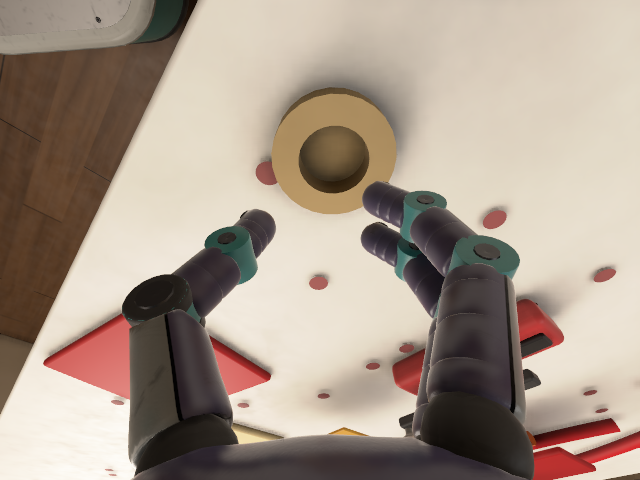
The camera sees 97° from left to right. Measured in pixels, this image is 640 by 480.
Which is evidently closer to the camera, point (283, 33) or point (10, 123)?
point (283, 33)

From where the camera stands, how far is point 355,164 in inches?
7.03

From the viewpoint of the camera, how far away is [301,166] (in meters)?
0.17

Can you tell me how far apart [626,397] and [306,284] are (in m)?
0.49

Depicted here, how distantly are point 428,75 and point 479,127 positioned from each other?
1.75 inches

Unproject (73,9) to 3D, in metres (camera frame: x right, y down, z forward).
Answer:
(-0.430, -0.402, 0.498)

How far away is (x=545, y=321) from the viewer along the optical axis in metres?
0.24

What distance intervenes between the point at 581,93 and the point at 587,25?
3.3 cm

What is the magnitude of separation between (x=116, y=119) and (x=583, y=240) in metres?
1.08

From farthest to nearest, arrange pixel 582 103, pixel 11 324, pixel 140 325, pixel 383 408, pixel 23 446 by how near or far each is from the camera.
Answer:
pixel 11 324, pixel 23 446, pixel 383 408, pixel 582 103, pixel 140 325

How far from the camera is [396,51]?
0.14 m

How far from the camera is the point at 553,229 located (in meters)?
0.21

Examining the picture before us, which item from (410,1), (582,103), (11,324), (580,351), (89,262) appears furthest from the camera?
(11,324)

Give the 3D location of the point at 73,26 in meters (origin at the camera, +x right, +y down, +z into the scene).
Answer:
(-0.443, -0.384, 0.513)

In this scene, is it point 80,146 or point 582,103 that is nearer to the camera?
point 582,103

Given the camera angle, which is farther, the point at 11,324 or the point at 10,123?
the point at 11,324

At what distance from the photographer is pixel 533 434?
18.66 inches

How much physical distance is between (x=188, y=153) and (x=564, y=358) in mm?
432

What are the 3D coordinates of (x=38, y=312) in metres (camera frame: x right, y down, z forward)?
(-1.373, 0.354, 1.391)

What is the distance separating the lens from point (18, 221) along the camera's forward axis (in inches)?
41.83

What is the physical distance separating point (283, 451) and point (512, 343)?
44 millimetres

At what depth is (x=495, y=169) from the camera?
0.18 metres

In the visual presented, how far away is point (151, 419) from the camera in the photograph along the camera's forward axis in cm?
5.3
